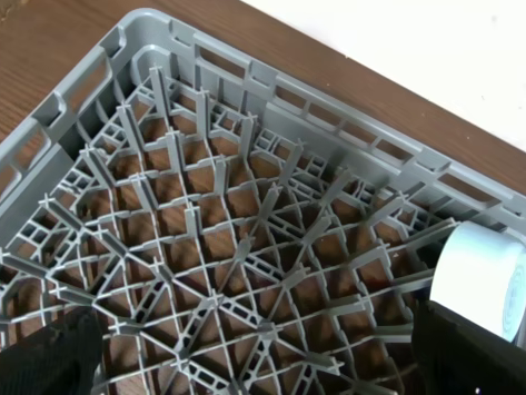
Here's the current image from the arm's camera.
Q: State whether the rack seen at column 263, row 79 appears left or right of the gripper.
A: right
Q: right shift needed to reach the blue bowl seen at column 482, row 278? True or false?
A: true
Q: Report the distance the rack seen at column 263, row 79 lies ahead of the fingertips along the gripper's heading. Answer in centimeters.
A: 32.4
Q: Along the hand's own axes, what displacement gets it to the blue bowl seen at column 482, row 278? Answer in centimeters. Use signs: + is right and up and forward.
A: [19.0, -12.0, 16.6]
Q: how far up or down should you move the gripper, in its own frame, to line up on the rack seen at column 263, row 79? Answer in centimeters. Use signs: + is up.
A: 1.4
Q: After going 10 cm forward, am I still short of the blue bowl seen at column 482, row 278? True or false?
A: true
